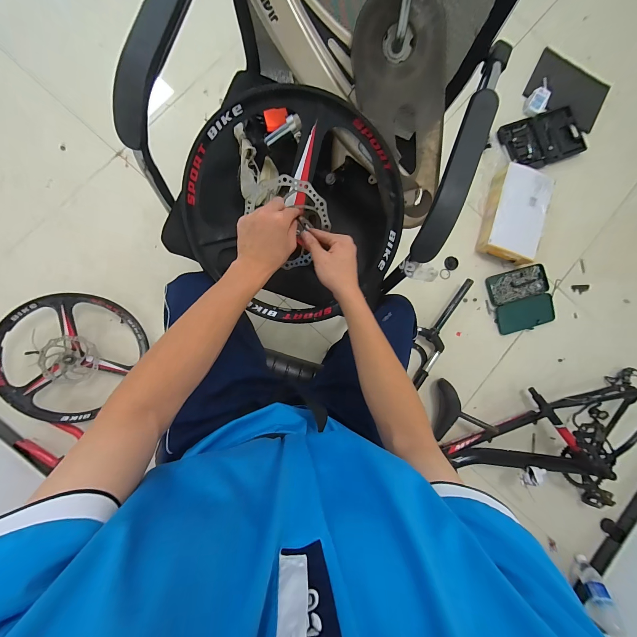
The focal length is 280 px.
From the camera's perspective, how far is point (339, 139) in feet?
1.682

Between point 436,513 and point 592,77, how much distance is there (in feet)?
5.972

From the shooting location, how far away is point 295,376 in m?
0.639

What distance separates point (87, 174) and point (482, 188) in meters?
1.530

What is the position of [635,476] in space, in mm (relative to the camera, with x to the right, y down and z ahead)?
(1273, 636, 1120)

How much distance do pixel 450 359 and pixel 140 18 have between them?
1.219m

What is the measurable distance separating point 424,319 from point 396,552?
3.334 feet

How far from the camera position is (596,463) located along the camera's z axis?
1.003 m

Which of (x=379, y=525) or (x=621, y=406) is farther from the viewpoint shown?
(x=621, y=406)

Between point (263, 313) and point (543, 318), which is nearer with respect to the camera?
point (263, 313)

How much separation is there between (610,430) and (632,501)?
353mm

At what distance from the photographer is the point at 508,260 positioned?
1.077 metres

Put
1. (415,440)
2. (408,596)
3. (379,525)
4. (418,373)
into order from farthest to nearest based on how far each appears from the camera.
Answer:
(418,373)
(415,440)
(379,525)
(408,596)

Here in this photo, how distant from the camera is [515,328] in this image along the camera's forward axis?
3.706 feet

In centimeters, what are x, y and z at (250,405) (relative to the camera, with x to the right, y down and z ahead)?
(-12.9, 16.4, 52.8)

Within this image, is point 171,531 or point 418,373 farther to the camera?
point 418,373

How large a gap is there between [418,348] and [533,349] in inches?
19.48

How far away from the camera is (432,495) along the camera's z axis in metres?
0.263

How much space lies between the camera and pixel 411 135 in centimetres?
48.6

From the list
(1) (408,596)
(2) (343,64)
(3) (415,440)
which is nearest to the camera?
(1) (408,596)

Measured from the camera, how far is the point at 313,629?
0.515 ft

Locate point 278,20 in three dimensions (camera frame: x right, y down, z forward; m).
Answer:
(-0.064, -0.476, 0.444)

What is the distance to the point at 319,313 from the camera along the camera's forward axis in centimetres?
60.6
